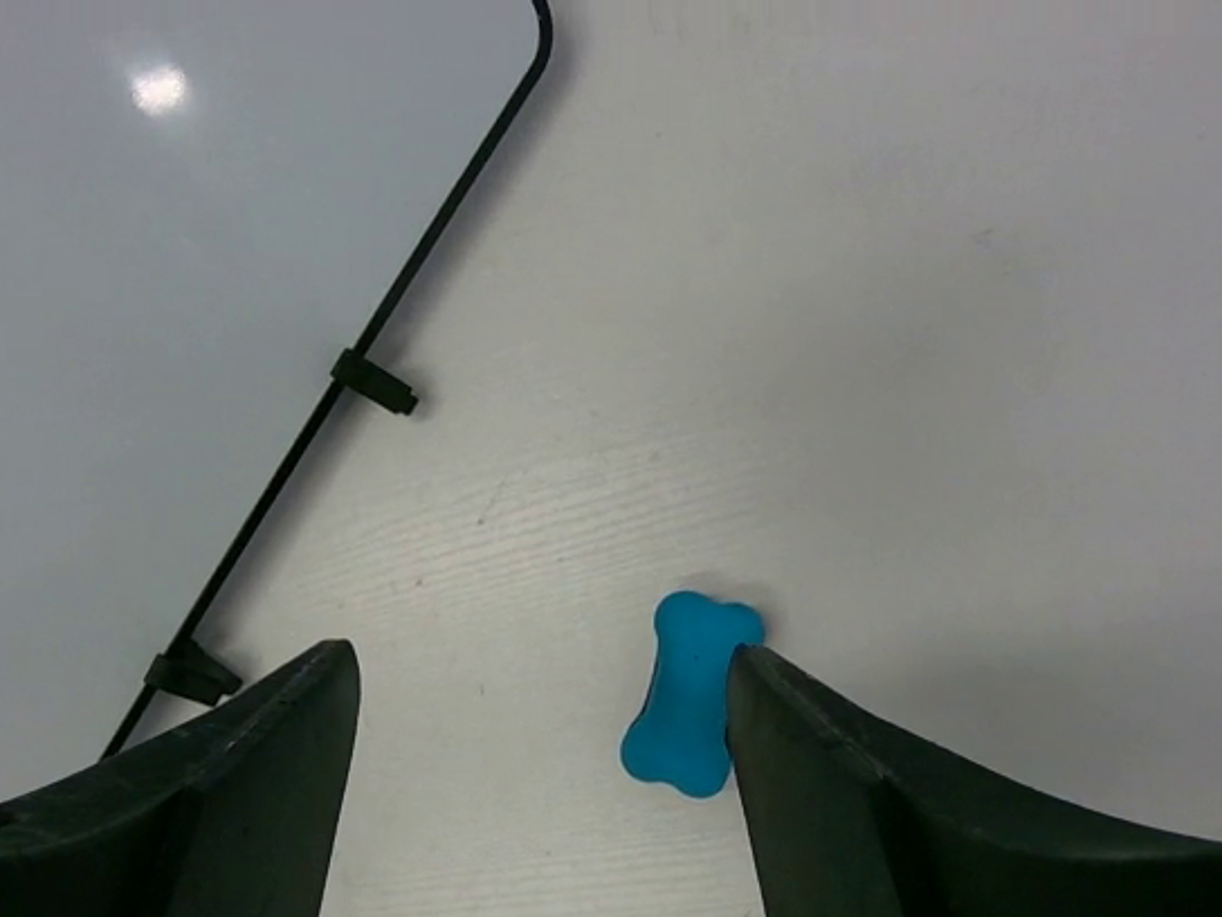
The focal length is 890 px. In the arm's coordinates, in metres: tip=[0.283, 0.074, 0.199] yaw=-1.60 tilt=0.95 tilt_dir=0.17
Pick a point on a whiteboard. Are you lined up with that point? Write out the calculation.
Whiteboard: pixel (120, 219)
Going straight down, the gripper lands at: (665, 616)
Error right in the picture ≈ -0.187 m
Error up in the picture ≈ 0.143 m
Picture right, in the arm's axes = (cos(yaw), sin(yaw)) = (cos(-1.60), sin(-1.60)) = (-0.029, -1.000)
Picture up, in the arm's axes = (-sin(yaw), cos(yaw)) = (1.000, -0.029)
Move = error right × picture right + error up × picture up = -0.187 × (-0.029, -1.000) + 0.143 × (1.000, -0.029) = (0.148, 0.183) m
Target = tip + move = (0.283, 0.074) + (0.148, 0.183) = (0.431, 0.257) m
Length of the move = √(0.148² + 0.183²) = 0.235 m
Lined up (within 0.02 m)? 0.235 ≥ 0.02, so no
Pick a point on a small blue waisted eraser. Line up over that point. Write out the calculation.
Small blue waisted eraser: pixel (672, 742)
Going straight down, the gripper lands at: (665, 616)
Error right in the picture ≈ 0.002 m
Error up in the picture ≈ -0.045 m
Picture right, in the arm's axes = (cos(yaw), sin(yaw)) = (cos(-1.60), sin(-1.60)) = (-0.029, -1.000)
Picture up, in the arm's axes = (-sin(yaw), cos(yaw)) = (1.000, -0.029)
Move = error right × picture right + error up × picture up = 0.002 × (-0.029, -1.000) + (-0.045) × (1.000, -0.029) = (-0.045, -0.001) m
Target = tip + move = (0.283, 0.074) + (-0.045, -0.001) = (0.238, 0.073) m
Length of the move = √((-0.045)² + (-0.001)²) = 0.045 m
Lined up already (within 0.02 m)? 0.045 ≥ 0.02, so no
